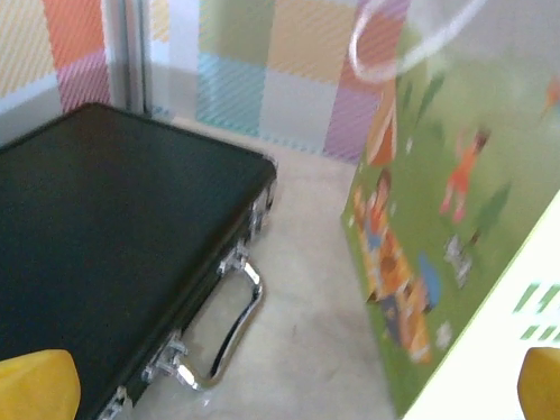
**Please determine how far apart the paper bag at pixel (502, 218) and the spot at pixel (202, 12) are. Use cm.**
42.6 centimetres

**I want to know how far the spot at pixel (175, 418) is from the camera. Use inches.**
10.6 inches

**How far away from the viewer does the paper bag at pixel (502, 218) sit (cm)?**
20.1 centimetres

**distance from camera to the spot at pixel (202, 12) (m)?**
0.504 metres

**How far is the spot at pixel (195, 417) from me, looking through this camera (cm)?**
27.2 centimetres

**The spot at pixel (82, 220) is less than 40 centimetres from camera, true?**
yes

